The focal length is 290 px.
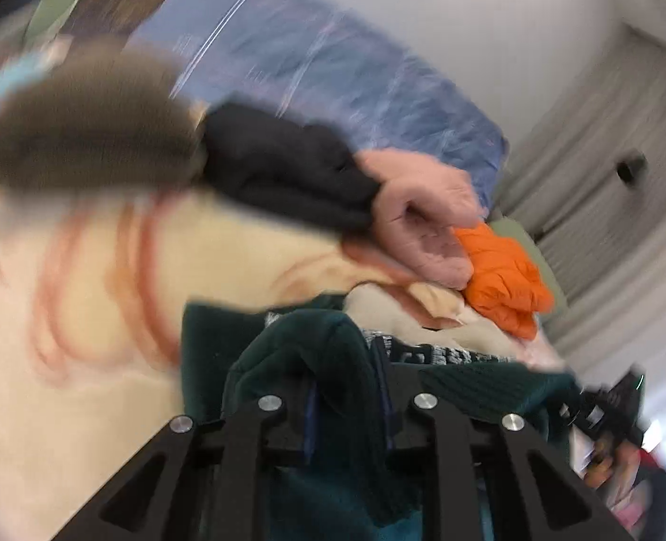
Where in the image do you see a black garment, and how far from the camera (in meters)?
(285, 162), 0.299 meters

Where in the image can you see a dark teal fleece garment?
[342, 351]

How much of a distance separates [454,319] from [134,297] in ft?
1.30

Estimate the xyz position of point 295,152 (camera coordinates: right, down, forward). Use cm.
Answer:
(-4.4, -13.7, 31.7)

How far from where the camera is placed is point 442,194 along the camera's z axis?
0.39 metres

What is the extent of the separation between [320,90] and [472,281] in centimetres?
73.0

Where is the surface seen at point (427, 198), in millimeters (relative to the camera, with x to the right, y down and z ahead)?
(128, -100, 374)

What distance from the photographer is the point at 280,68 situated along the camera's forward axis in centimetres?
71.8

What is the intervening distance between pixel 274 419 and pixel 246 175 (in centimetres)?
26.4

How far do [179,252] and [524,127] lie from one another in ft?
5.82

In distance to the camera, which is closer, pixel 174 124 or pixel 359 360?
pixel 359 360

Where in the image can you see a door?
[626,162]

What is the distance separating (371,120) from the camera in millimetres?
883

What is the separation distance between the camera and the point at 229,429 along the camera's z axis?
6.4 centimetres

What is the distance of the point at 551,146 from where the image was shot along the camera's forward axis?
115.8 centimetres

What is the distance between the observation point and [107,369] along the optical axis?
0.14 m

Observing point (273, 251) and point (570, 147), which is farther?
point (570, 147)

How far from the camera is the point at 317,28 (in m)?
0.70

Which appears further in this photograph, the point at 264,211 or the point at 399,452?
the point at 264,211

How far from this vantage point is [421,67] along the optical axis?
2.871ft
